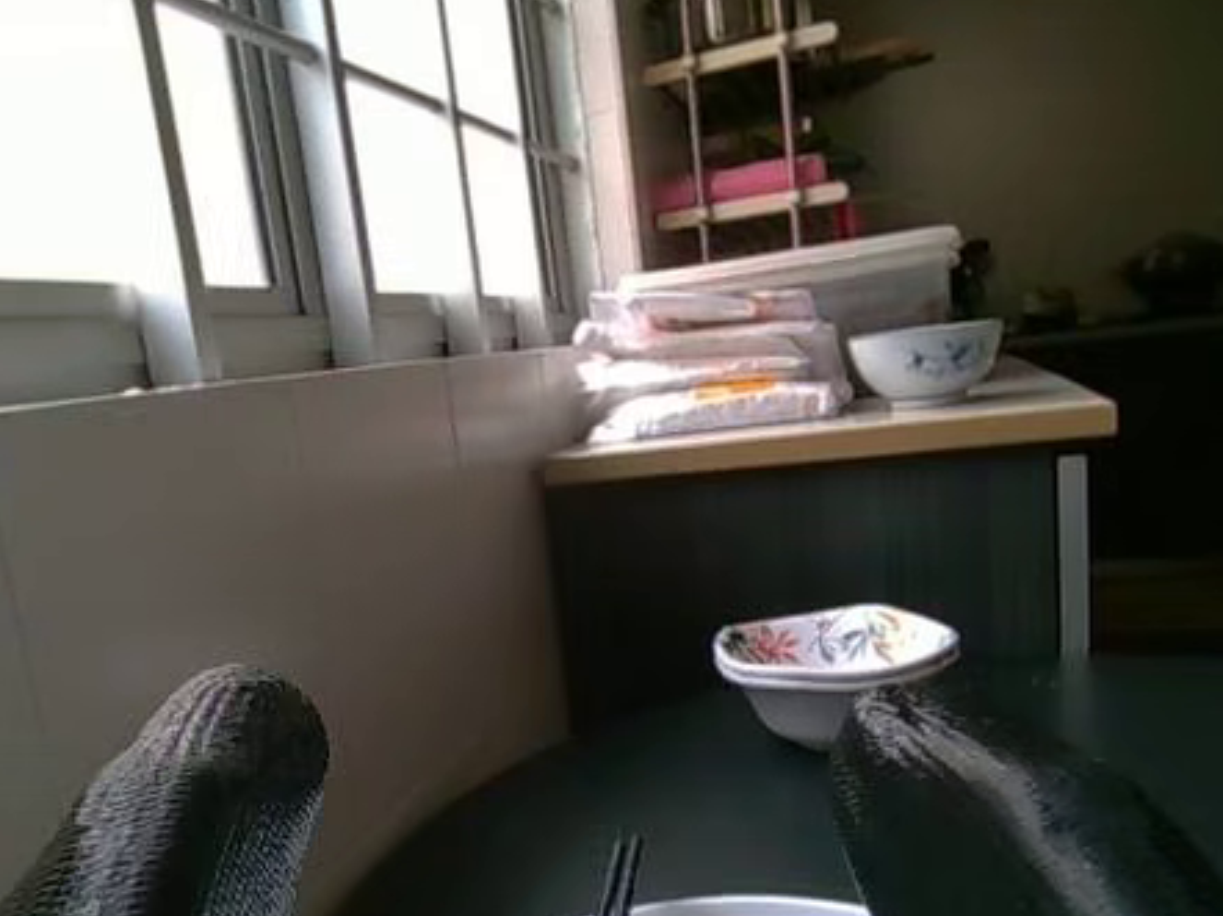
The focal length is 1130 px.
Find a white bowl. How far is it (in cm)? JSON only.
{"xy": [922, 366], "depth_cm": 84.8}
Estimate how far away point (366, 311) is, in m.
0.755
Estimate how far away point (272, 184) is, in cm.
72.7
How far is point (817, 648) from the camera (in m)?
0.730
